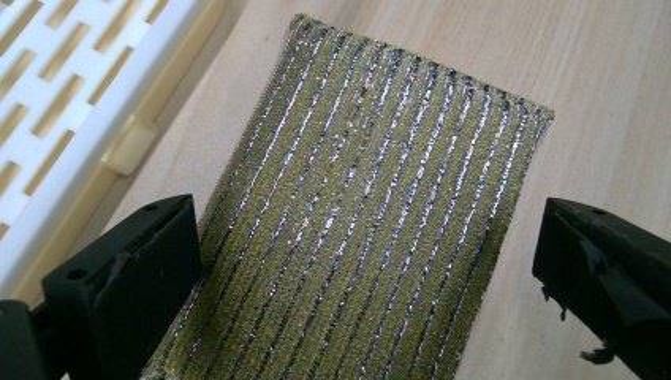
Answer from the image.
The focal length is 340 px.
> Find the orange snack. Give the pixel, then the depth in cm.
orange snack not visible
> Give a pixel on a white slotted rack, and its distance along the optical axis in cm.
(72, 103), 10.7 cm
